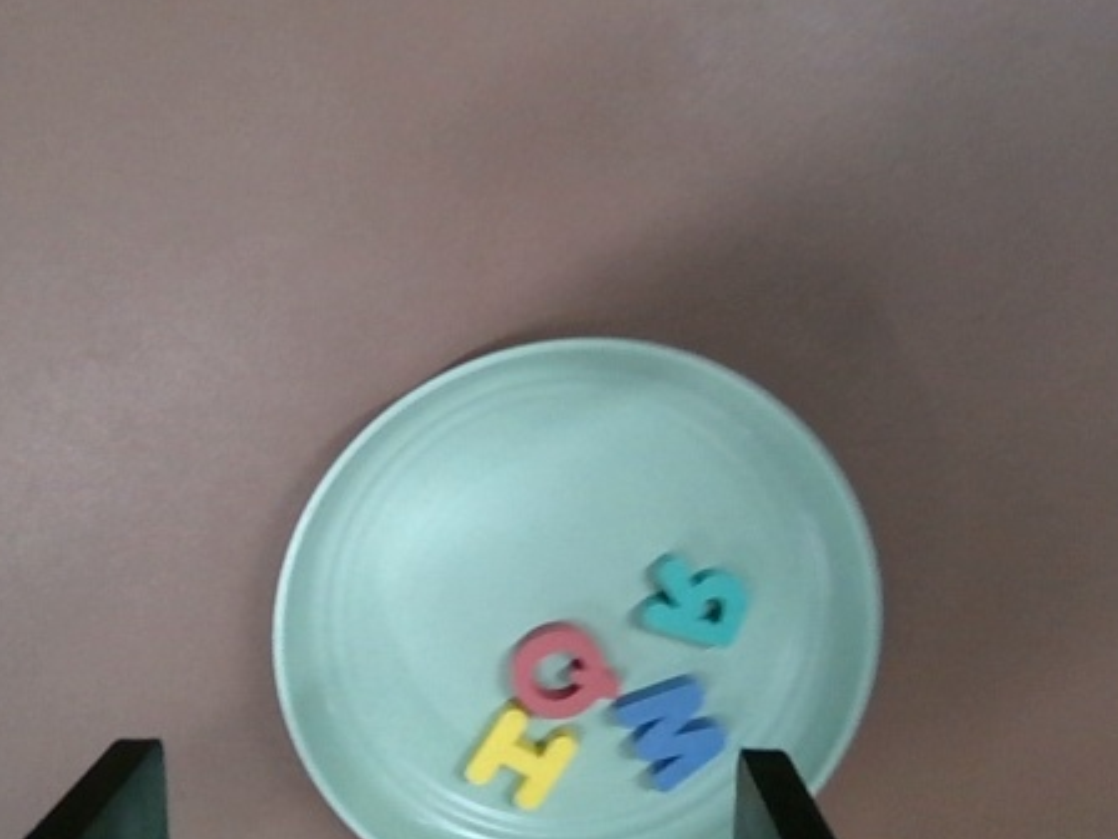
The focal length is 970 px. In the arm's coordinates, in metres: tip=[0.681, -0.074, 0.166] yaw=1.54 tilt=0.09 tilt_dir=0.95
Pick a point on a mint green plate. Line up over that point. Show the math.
Mint green plate: pixel (515, 495)
Going straight down, the gripper lands at: (446, 544)
Offset right in the image ≈ 0.023 m
Offset up in the image ≈ 0.017 m
Image right, in the arm's axes = (cos(yaw), sin(yaw)) = (cos(1.54), sin(1.54)) = (0.031, 1.000)
Image up, in the arm's axes = (-sin(yaw), cos(yaw)) = (-1.000, 0.031)
Move = offset right × image right + offset up × image up = 0.023 × (0.031, 1.000) + 0.017 × (-1.000, 0.031) = (-0.016, 0.024) m
Goal = tip + move = (0.681, -0.074) + (-0.016, 0.024) = (0.665, -0.050) m
Distance to move = √((-0.016)² + 0.024²) = 0.029 m
Lined up to begin with (within 0.02 m)? 0.029 ≥ 0.02, so no
